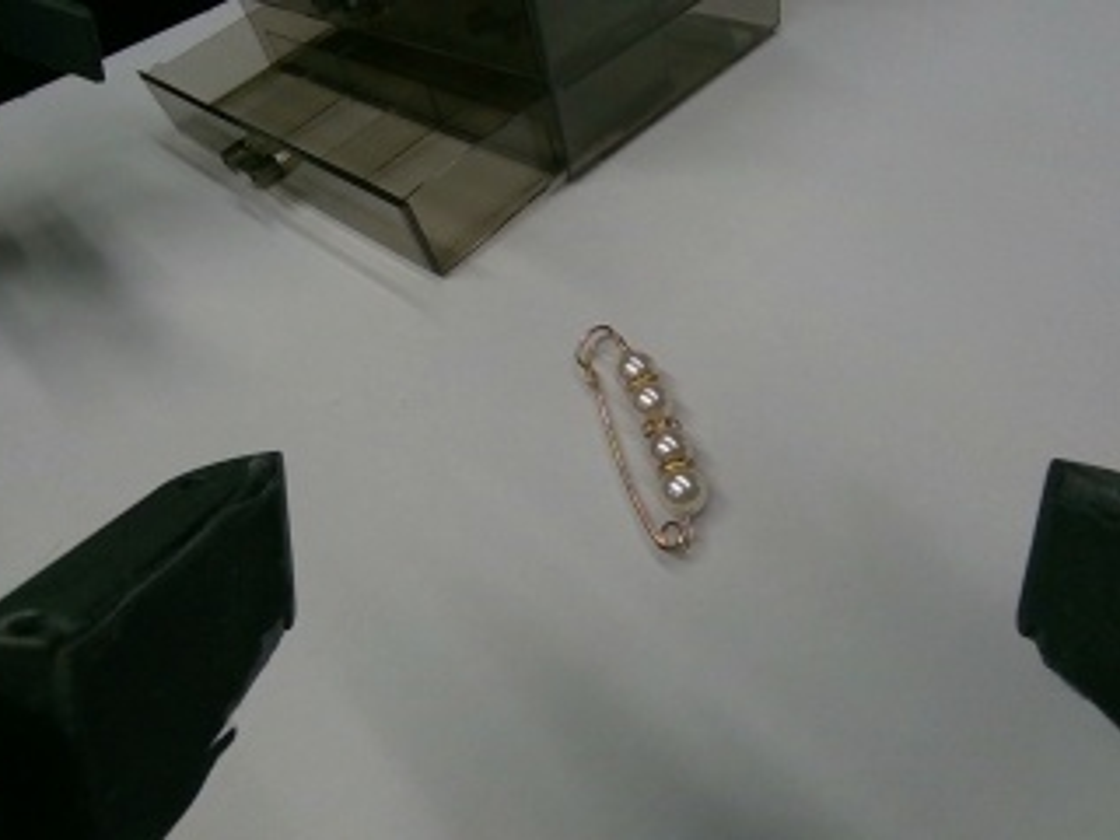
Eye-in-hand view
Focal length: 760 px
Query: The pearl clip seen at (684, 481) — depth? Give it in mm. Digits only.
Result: 178
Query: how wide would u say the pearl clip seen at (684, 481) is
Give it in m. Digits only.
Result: 0.019
